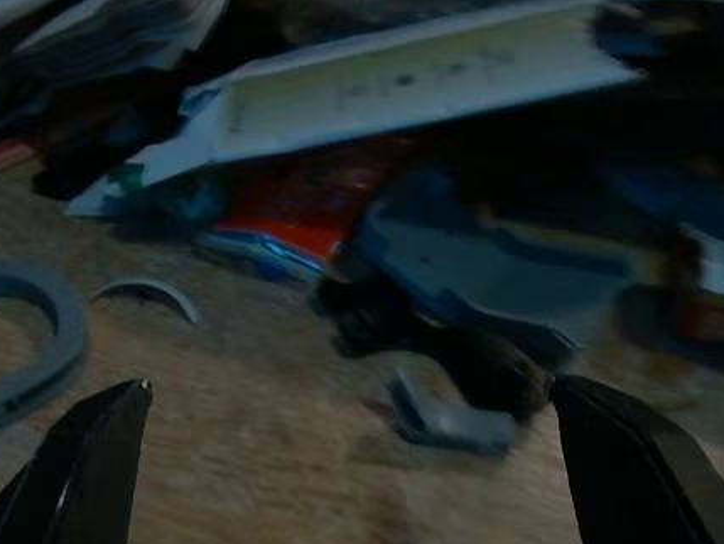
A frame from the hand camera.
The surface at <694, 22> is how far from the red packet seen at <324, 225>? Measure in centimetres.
They're about 12.2 centimetres apart.

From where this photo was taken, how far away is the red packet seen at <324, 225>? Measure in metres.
It's roughly 0.225 metres from the lens.

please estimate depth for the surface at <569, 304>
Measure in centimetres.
Depth: 20.1 centimetres.

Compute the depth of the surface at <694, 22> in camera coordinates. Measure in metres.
About 0.211 metres.

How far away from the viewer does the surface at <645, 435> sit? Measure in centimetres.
8.7 centimetres.

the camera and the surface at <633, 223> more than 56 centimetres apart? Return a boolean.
False

